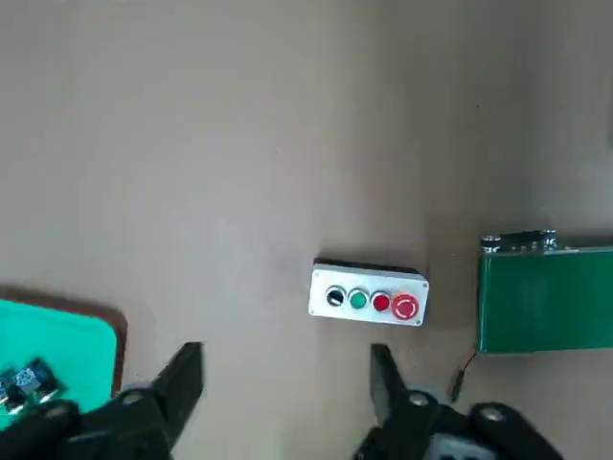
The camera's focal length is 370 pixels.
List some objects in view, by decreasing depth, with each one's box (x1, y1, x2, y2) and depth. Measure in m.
1. green tray: [0, 300, 118, 411]; 0.629 m
2. green battery pack: [0, 287, 126, 429]; 0.625 m
3. small black electronic component: [13, 358, 60, 403]; 0.617 m
4. green battery pack: [476, 231, 613, 354]; 0.545 m
5. white button control box: [308, 259, 429, 327]; 0.537 m

